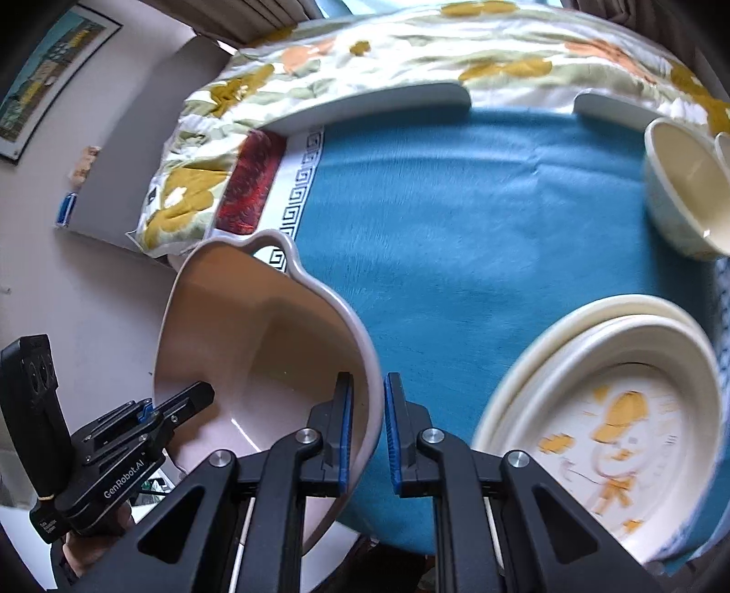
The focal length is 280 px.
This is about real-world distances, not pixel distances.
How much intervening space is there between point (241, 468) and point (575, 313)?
16.8cm

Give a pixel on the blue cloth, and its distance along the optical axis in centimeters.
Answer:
(456, 219), 19.8 centimeters

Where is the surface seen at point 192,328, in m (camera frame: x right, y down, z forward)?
(-0.113, 0.012, 0.155)

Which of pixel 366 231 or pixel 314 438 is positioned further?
pixel 366 231

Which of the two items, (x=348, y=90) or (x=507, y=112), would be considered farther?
(x=348, y=90)

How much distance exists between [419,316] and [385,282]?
38mm

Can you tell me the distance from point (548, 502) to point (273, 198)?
341 millimetres

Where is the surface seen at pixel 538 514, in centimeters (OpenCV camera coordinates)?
(4.0, 4.8, 4.3)

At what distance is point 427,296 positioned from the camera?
197 mm

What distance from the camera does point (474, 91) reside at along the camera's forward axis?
7.67 inches

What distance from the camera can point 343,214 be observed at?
9.58 inches

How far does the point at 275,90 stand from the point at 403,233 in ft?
2.748

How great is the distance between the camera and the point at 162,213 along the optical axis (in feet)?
1.929

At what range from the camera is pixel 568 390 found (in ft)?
0.379

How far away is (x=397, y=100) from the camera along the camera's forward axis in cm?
22.4

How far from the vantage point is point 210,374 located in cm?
16.9

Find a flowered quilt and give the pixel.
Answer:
(411, 50)

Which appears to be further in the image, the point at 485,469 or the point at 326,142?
the point at 326,142

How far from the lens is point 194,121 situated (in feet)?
2.170
